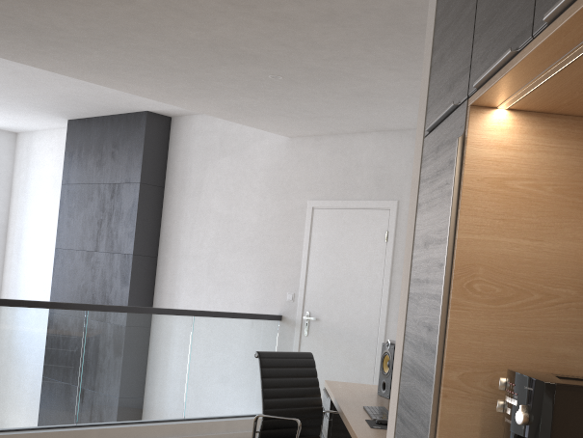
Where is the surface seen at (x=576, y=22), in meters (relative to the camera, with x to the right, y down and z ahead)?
(0.48, -0.33, 1.47)

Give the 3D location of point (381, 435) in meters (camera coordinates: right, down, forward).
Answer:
(0.40, 0.97, 3.80)

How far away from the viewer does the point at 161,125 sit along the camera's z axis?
8.93 m

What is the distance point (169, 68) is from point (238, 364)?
2761 millimetres

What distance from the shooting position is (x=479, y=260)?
2.13 metres

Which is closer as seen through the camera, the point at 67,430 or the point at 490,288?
the point at 490,288

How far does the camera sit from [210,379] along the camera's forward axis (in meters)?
7.02

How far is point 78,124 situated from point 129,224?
1.59m

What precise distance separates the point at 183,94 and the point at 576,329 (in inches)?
183

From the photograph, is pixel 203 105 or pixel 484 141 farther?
pixel 203 105

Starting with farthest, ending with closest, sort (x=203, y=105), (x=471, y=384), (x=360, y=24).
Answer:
1. (x=203, y=105)
2. (x=360, y=24)
3. (x=471, y=384)

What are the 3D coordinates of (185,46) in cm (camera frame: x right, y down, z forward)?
(-62, -100, 505)

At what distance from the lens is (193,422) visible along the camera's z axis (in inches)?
268

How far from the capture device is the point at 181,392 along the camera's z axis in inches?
268

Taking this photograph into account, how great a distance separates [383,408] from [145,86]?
3.00m

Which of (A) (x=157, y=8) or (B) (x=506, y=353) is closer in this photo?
(B) (x=506, y=353)

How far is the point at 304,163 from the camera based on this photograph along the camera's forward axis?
7.64 m

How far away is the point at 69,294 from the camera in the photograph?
30.9ft

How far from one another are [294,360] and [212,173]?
385 centimetres

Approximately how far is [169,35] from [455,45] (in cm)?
272

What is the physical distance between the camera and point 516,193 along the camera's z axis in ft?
7.02

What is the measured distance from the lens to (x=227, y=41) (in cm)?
484

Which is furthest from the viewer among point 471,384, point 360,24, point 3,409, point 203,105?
point 203,105
